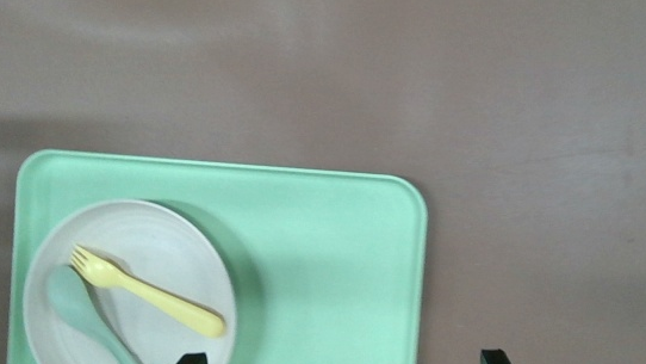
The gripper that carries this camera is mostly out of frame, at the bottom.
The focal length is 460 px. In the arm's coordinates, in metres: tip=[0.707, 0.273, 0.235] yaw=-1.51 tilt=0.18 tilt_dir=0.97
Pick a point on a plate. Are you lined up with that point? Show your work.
Plate: pixel (147, 236)
Spot straight below the gripper: (398, 257)
Offset right in the image: about -0.226 m
Offset up in the image: about 0.019 m
Image right, in the arm's axes = (cos(yaw), sin(yaw)) = (cos(-1.51), sin(-1.51)) = (0.061, -0.998)
Image up, in the arm's axes = (-sin(yaw), cos(yaw)) = (0.998, 0.061)
Move = offset right * image right + offset up * image up = -0.226 * (0.061, -0.998) + 0.019 * (0.998, 0.061) = (0.005, 0.227) m
Target = tip + move = (0.707, 0.273) + (0.005, 0.227) = (0.712, 0.500) m
Distance to move = sqrt(0.005^2 + 0.227^2) = 0.227 m
Lined up (within 0.02 m)? 0.227 >= 0.02, so no
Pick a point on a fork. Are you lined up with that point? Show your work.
Fork: pixel (99, 271)
Spot straight below the gripper: (398, 257)
Offset right in the image: about -0.264 m
Offset up in the image: about -0.010 m
Image right, in the arm's axes = (cos(yaw), sin(yaw)) = (cos(-1.51), sin(-1.51)) = (0.061, -0.998)
Image up, in the arm's axes = (-sin(yaw), cos(yaw)) = (0.998, 0.061)
Move = offset right * image right + offset up * image up = -0.264 * (0.061, -0.998) + (-0.010) * (0.998, 0.061) = (-0.026, 0.263) m
Target = tip + move = (0.707, 0.273) + (-0.026, 0.263) = (0.681, 0.536) m
Distance to move = sqrt((-0.026)^2 + 0.263^2) = 0.264 m
Lined up (within 0.02 m)? 0.264 >= 0.02, so no
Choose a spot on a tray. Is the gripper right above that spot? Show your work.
Tray: pixel (321, 248)
Spot straight below the gripper: (398, 257)
Offset right in the image: about -0.067 m
Offset up in the image: about 0.007 m
Image right, in the arm's axes = (cos(yaw), sin(yaw)) = (cos(-1.51), sin(-1.51)) = (0.061, -0.998)
Image up, in the arm's axes = (-sin(yaw), cos(yaw)) = (0.998, 0.061)
Move = offset right * image right + offset up * image up = -0.067 * (0.061, -0.998) + 0.007 * (0.998, 0.061) = (0.003, 0.067) m
Target = tip + move = (0.707, 0.273) + (0.003, 0.067) = (0.710, 0.340) m
Distance to move = sqrt(0.003^2 + 0.067^2) = 0.067 m
Lined up (within 0.02 m)? 0.067 >= 0.02, so no
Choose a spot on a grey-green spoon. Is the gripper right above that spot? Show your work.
Grey-green spoon: pixel (69, 298)
Spot straight below the gripper: (398, 257)
Offset right in the image: about -0.286 m
Offset up in the image: about -0.033 m
Image right, in the arm's axes = (cos(yaw), sin(yaw)) = (cos(-1.51), sin(-1.51)) = (0.061, -0.998)
Image up, in the arm's axes = (-sin(yaw), cos(yaw)) = (0.998, 0.061)
Move = offset right * image right + offset up * image up = -0.286 * (0.061, -0.998) + (-0.033) * (0.998, 0.061) = (-0.050, 0.283) m
Target = tip + move = (0.707, 0.273) + (-0.050, 0.283) = (0.657, 0.556) m
Distance to move = sqrt((-0.050)^2 + 0.283^2) = 0.287 m
Lined up (within 0.02 m)? 0.287 >= 0.02, so no
